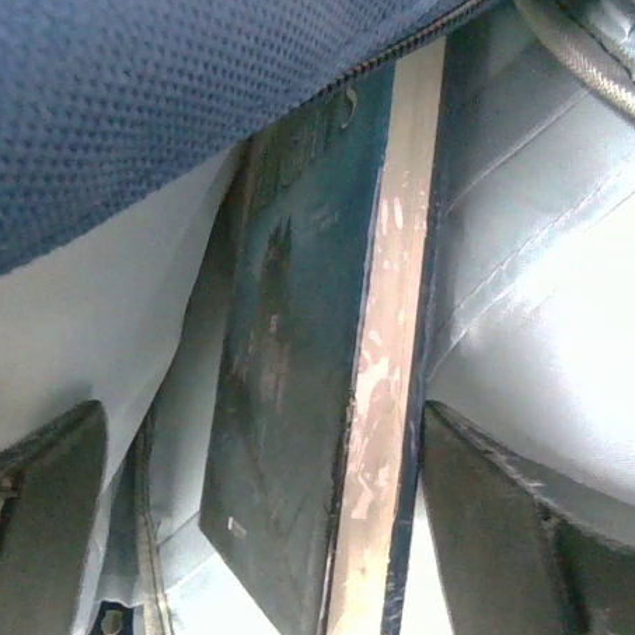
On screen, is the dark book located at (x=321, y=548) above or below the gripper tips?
below
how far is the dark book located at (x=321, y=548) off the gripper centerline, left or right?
right by 13 millimeters
